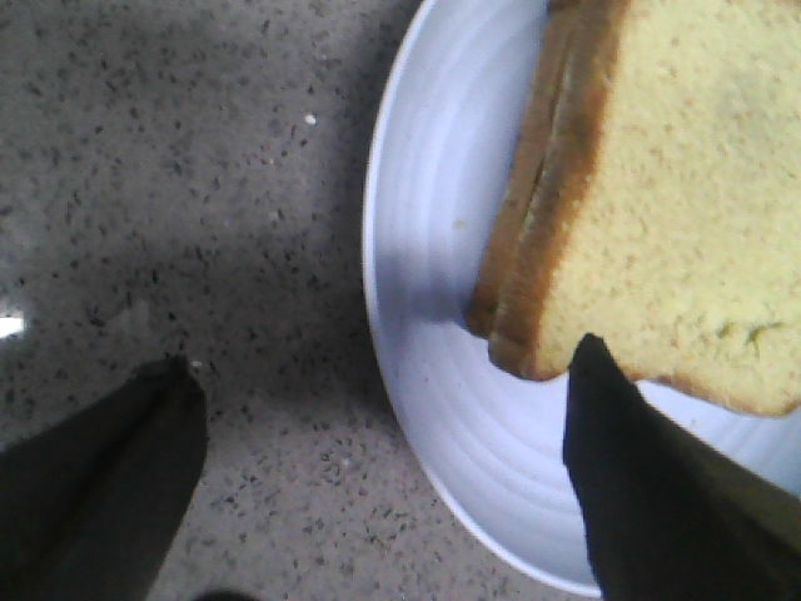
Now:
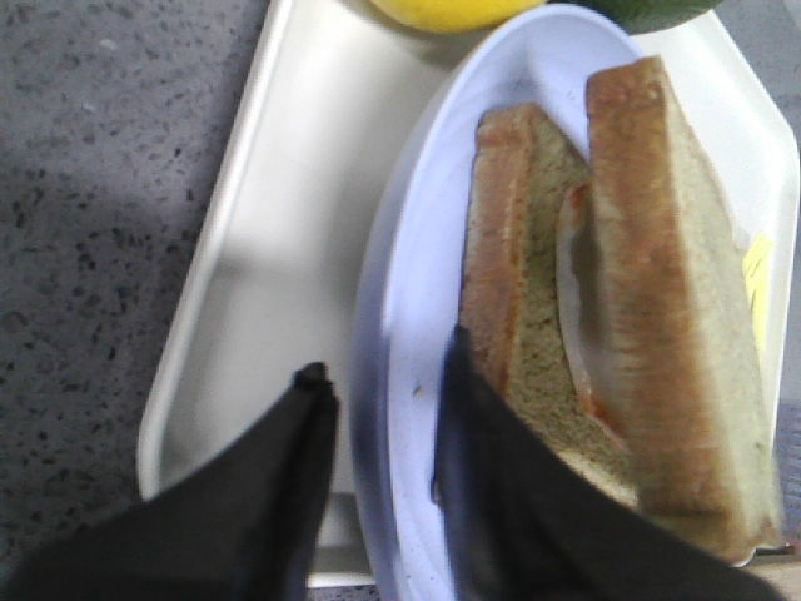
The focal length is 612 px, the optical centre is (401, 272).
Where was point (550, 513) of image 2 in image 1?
on the gripper
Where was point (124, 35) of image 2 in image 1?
out of view
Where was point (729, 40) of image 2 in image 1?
out of view
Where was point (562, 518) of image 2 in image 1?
on the gripper
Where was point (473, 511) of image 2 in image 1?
on the gripper
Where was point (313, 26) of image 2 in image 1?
out of view
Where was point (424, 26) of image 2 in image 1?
out of view
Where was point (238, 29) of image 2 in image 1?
out of view
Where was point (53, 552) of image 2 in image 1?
on the gripper
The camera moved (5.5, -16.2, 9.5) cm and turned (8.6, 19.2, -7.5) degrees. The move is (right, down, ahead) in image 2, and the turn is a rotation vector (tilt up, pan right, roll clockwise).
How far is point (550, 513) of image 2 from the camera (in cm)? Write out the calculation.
Same point in image 1: it moves with the camera, so can't triangulate
Depth by eye ≈ 7.3 cm
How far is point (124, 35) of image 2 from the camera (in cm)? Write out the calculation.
Same point in image 1: out of view, so can't triangulate
Depth by eye ≈ 13.6 cm
